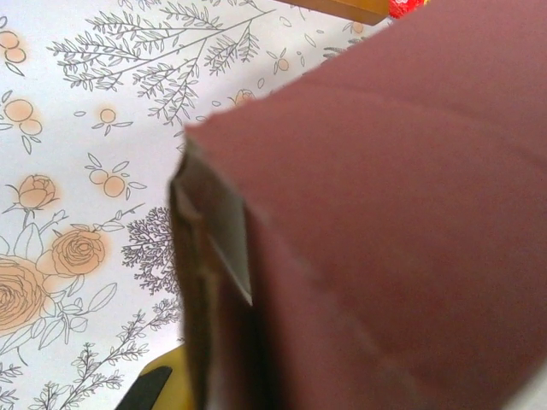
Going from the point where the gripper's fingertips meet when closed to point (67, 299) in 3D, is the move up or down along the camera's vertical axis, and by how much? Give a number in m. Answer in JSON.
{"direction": "down", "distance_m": 0.020}

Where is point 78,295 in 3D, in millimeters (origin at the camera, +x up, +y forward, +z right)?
(-53, 192, -115)

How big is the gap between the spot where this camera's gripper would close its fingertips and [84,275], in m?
0.152

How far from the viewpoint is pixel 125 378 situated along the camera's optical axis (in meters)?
0.204

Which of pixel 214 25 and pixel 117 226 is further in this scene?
pixel 214 25

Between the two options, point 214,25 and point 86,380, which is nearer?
point 86,380

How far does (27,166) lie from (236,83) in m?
0.139

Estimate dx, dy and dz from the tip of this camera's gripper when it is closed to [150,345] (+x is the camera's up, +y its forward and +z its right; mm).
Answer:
(-55, 117, -82)

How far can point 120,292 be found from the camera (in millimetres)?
203

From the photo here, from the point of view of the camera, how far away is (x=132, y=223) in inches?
8.09

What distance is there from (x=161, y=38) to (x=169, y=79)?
0.088ft

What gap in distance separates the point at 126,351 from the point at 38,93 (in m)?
0.159

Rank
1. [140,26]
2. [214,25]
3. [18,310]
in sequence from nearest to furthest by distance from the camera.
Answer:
[18,310]
[140,26]
[214,25]

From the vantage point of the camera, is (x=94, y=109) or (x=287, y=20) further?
(x=287, y=20)

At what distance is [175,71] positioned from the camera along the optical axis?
0.714ft

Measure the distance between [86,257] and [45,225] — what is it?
0.091 feet

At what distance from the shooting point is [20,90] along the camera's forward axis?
179 millimetres

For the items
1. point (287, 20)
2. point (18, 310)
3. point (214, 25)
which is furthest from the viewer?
point (287, 20)

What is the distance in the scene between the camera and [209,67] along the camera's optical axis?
0.228 metres

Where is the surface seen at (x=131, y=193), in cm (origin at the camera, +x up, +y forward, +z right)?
(0.7, 20.5, -9.0)

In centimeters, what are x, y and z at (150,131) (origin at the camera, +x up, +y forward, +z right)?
(4.7, 21.0, -8.0)

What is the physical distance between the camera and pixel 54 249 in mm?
186

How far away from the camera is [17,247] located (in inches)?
7.02

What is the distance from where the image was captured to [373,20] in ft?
0.948

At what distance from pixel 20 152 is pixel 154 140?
0.232 ft

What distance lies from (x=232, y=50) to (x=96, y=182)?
129 mm
